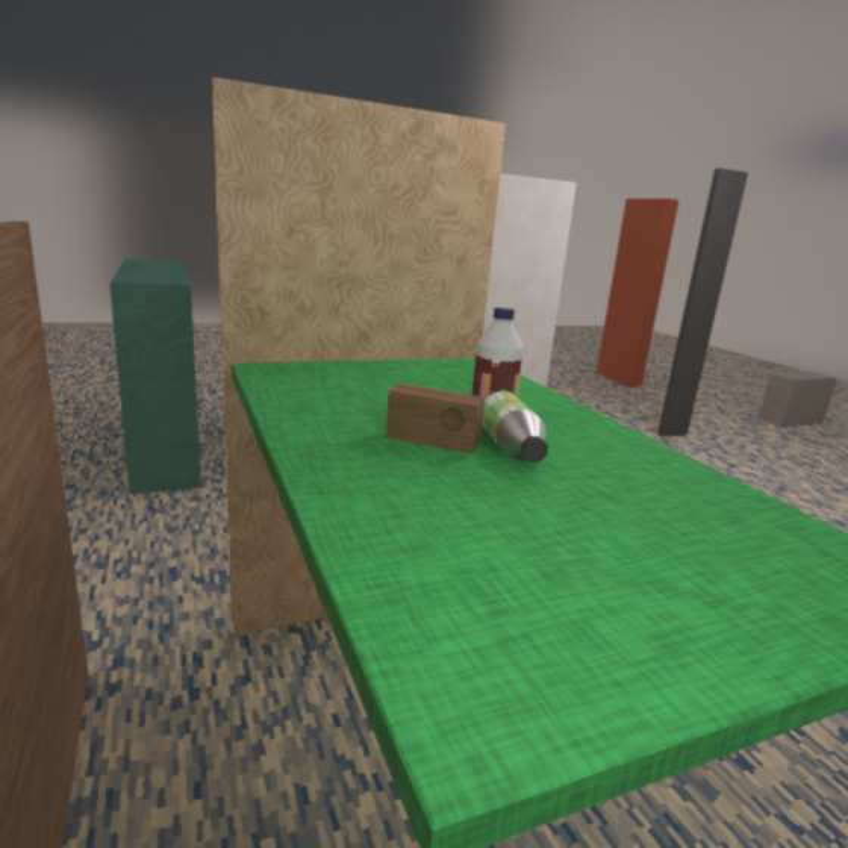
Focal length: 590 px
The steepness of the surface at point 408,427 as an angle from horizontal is 90°.
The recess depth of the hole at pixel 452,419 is 0.5 inches.
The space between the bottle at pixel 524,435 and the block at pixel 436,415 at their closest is 0.3 inches.
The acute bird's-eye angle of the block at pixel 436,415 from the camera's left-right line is 18°.
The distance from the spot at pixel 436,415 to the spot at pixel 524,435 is 4.6 inches.
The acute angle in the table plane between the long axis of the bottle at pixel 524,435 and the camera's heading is 12°.
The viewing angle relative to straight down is 71°.
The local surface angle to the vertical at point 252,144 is 0°.
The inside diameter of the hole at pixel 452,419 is 1.3 inches.
